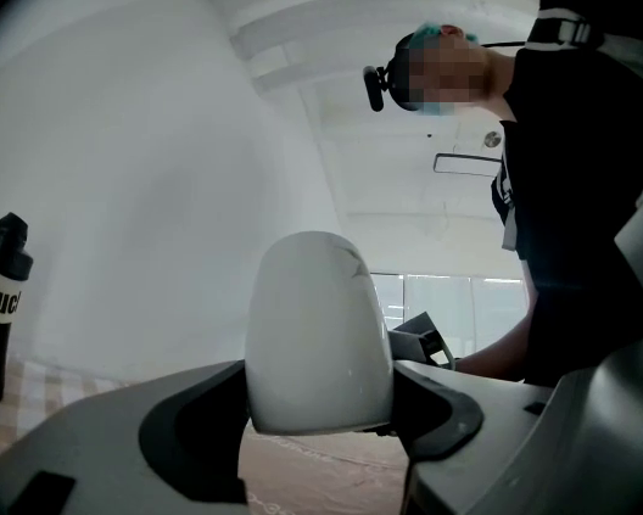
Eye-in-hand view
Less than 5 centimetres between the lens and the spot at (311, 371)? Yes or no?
no
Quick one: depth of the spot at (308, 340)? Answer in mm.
Roughly 82 millimetres from the viewpoint.
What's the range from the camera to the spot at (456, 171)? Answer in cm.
Maybe 167.7 centimetres.
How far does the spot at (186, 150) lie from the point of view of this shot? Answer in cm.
That's 41.2 centimetres.
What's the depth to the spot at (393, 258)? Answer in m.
Around 2.967 metres.
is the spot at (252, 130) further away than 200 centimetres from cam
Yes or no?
no
